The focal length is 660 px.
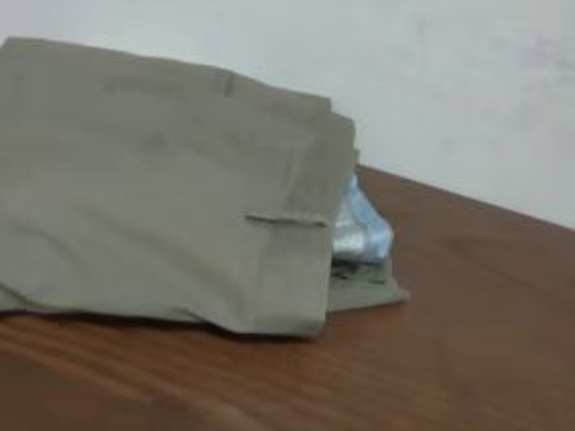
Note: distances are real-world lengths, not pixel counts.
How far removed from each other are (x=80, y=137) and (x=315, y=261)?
162mm

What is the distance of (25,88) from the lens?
47.9 cm

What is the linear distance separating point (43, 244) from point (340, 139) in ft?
0.839

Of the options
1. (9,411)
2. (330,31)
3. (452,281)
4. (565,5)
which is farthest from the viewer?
(330,31)

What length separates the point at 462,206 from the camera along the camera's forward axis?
59.2cm

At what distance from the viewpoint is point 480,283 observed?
482mm

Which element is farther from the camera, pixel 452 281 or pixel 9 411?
pixel 452 281

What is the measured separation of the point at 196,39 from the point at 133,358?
352 mm

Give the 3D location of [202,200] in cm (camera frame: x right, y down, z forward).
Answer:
(-4.8, -0.8, 39.7)

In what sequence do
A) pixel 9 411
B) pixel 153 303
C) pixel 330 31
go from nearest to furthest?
pixel 9 411 → pixel 153 303 → pixel 330 31

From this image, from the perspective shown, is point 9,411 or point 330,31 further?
point 330,31

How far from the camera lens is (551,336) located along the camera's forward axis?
43.6 centimetres

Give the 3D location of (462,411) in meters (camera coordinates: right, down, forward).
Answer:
(0.098, 0.110, 0.353)

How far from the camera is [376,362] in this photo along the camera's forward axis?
37.8 cm

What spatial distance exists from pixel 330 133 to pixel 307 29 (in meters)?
0.108

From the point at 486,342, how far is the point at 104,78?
1.081 feet

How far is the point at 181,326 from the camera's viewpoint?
0.374m

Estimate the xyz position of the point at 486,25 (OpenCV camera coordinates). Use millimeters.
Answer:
(168, -160, 549)

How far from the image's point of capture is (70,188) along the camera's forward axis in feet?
1.258

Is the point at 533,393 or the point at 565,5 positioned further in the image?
the point at 565,5

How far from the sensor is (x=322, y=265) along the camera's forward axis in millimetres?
377

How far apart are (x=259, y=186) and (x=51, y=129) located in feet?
0.418

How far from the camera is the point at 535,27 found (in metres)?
0.540
